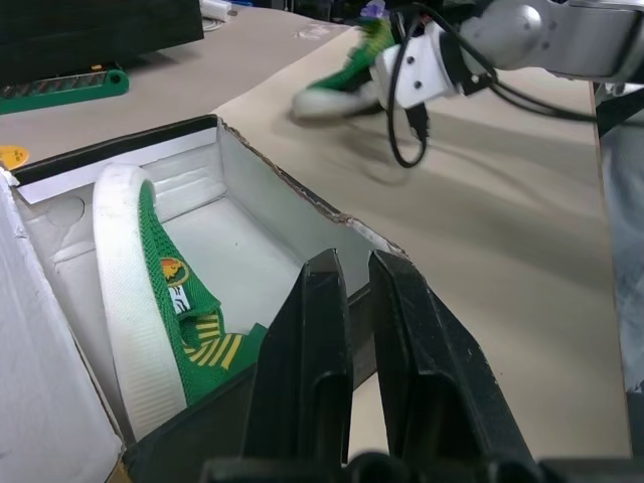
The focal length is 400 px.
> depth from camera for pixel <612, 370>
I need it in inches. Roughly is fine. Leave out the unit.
8
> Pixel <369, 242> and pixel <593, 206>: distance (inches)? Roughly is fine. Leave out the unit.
10
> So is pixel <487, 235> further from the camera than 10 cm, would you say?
Yes
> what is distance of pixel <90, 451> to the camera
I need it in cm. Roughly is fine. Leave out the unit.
11
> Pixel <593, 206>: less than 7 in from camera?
No
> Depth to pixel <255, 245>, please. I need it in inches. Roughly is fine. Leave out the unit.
10
